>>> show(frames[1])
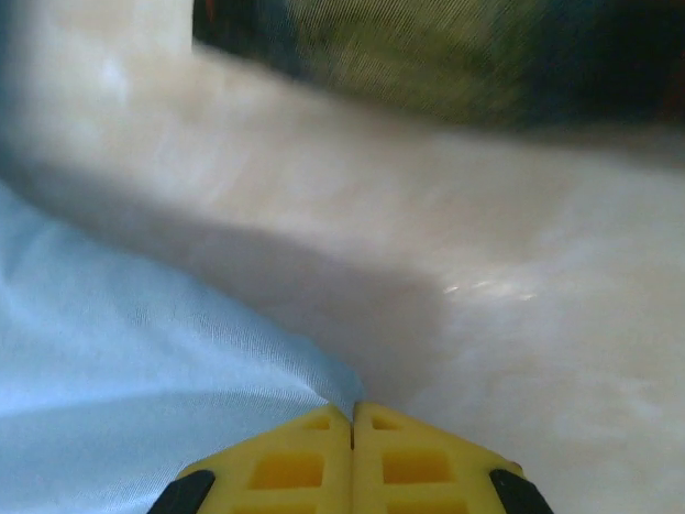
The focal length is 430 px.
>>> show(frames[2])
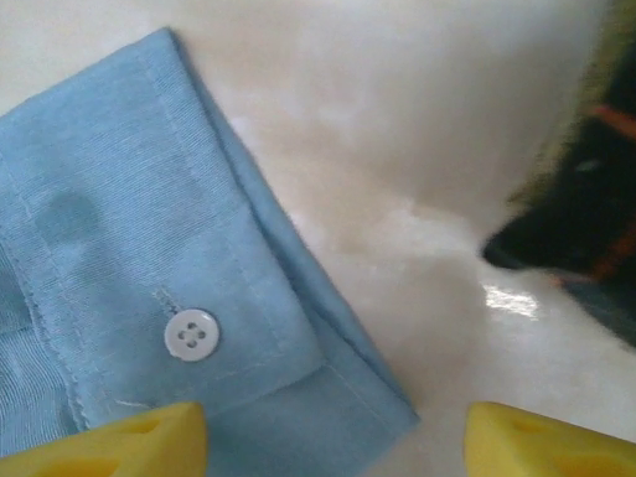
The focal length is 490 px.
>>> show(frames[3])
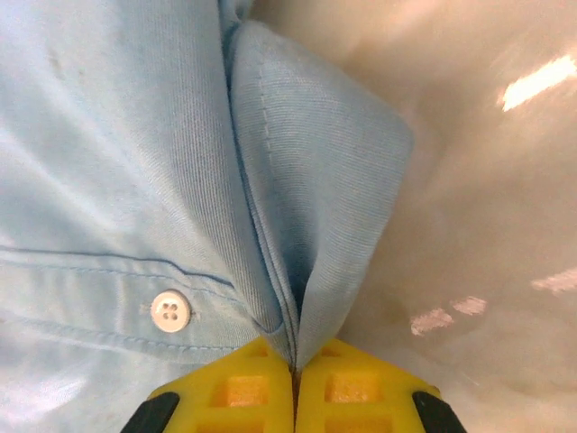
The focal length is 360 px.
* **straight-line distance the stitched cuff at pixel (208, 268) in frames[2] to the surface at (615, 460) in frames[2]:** 8.7 centimeters
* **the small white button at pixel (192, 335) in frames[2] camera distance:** 11.7 centimeters
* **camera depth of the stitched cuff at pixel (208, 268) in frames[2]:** 11.5 centimeters
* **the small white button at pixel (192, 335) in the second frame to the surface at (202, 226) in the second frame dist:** 2.6 centimeters
